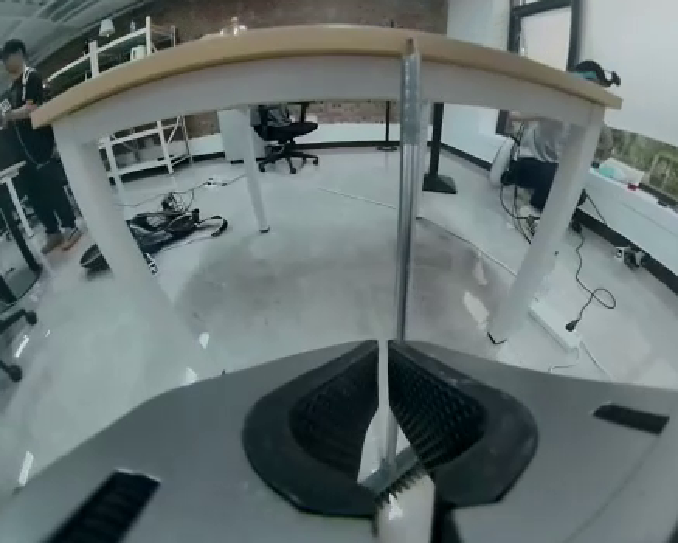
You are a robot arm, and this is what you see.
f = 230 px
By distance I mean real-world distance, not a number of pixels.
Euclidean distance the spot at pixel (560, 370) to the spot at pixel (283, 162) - 107.5 inches
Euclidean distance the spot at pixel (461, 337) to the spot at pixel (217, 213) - 60.7 inches
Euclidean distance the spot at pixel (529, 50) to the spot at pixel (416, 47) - 109.1 inches
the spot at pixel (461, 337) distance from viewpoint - 26.8 inches
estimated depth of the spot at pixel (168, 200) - 58.4 inches
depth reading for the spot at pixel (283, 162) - 93.8 inches
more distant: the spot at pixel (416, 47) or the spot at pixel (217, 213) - the spot at pixel (217, 213)
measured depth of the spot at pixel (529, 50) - 46.7 inches
